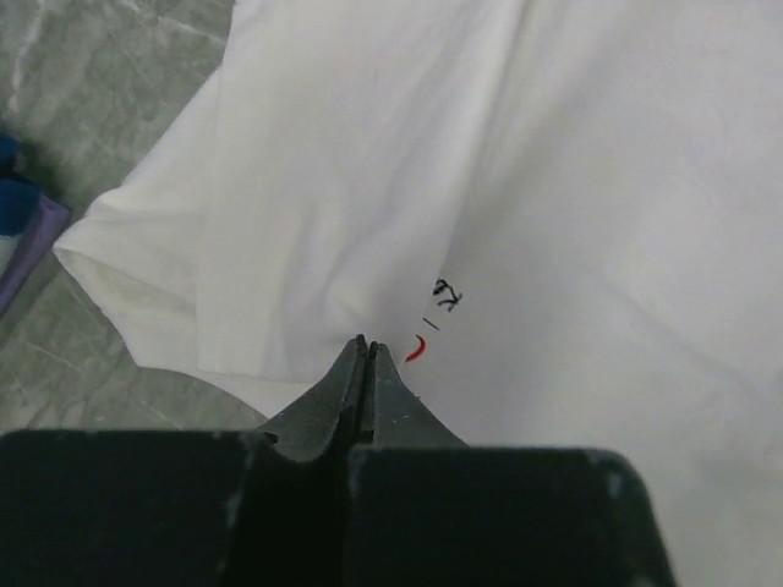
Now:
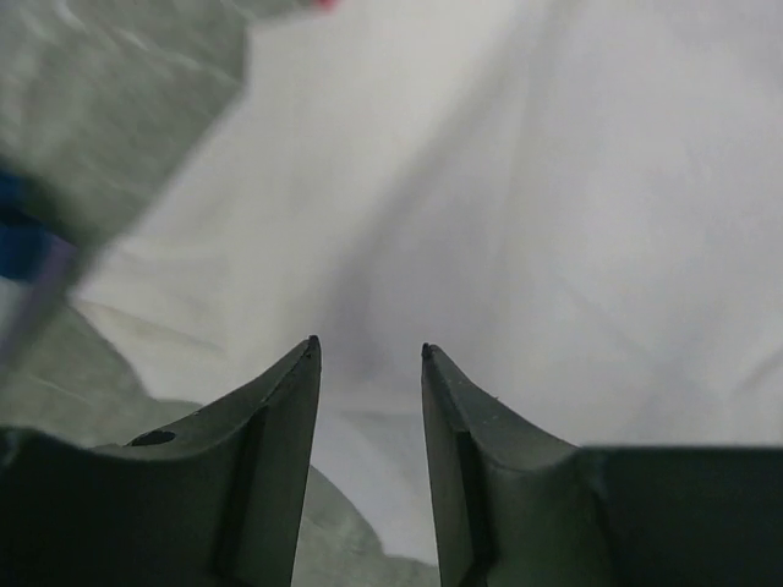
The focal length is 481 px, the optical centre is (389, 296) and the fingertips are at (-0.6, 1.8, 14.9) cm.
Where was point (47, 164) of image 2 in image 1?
[45, 129]
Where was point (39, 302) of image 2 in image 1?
[29, 263]
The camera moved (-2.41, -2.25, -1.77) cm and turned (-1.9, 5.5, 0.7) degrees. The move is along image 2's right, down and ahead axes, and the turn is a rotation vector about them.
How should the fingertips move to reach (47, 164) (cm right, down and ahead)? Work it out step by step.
In image 1: (45, 129)
Lens distortion: small
Without the rotation = (45, 129) rotated by (1.9, -5.5, -0.7) degrees = (-38, 102)
Shift in x = -38 - 47 = -85 px
Pixels from centre = -38 - 389 = -427 px
Depth = (focal length · move right - pixels from centre · move ahead) / shift = (481 · (-2.41) - (-427) · (-1.77)) / (-85) = (-1159.21 - 755.79) / (-85) = -1915 / (-85) = 22.5 cm
Right of the camera ≈ -16.3 cm
Down from the camera ≈ -6.3 cm
From the fingertips = (right, down, depth) - fingertips = (-16.3, -6.3, 22.5) - (-0.6, 1.8, 14.9) = (-15.7, -8.1, 7.6) cm
Between the fingers? no
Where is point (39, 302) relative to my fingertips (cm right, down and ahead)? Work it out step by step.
In image 1: (29, 263)
Lens distortion: small
Without the rotation = (29, 263) rotated by (1.9, -5.5, -0.7) degrees = (-51, 249)
Shift in x = -51 - 39 = -90 px
Pixels from centre = -51 - 389 = -440 px
Depth = (focal length · move right - pixels from centre · move ahead) / shift = (481 · (-2.41) - (-440) · (-1.77)) / (-90) = (-1159.21 - 778.8) / (-90) = -1938.01 / (-90) = 21.5 cm
Right of the camera ≈ -15.9 cm
Down from the camera ≈ 0.3 cm
From the fingertips = (right, down, depth) - fingertips = (-15.9, 0.3, 21.5) - (-0.6, 1.8, 14.9) = (-15.3, -1.5, 6.6) cm
Between the fingers? no
